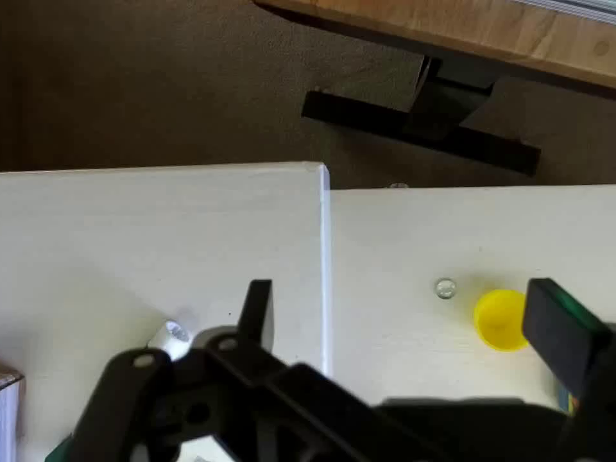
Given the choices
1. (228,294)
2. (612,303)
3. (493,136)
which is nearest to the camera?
(228,294)

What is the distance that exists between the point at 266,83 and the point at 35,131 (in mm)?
658

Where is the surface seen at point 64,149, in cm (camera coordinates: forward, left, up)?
(130.5, 67.0, 22.4)

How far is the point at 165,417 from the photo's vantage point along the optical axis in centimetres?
10.6

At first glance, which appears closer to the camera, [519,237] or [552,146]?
[519,237]

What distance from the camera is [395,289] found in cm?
48.8

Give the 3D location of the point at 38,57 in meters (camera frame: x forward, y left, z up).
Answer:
(1.300, 0.736, 0.475)

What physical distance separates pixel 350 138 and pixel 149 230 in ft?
3.215

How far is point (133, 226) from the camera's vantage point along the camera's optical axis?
0.292 m

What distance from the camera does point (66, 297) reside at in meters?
0.297

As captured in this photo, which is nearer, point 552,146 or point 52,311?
point 52,311

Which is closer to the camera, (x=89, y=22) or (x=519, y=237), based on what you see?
(x=519, y=237)

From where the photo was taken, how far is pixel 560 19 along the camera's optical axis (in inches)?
17.75

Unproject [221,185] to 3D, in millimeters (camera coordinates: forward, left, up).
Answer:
(286, 53, 27)

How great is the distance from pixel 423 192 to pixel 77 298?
332 millimetres

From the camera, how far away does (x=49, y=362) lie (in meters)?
0.299

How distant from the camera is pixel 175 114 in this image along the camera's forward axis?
1.267 m

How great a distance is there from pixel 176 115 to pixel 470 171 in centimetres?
78.3

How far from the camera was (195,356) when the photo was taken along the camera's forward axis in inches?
4.66

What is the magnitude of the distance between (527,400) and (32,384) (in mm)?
442

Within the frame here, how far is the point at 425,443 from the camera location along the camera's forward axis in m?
0.075

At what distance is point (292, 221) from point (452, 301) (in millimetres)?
266

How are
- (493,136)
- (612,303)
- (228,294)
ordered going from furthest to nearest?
(493,136)
(612,303)
(228,294)
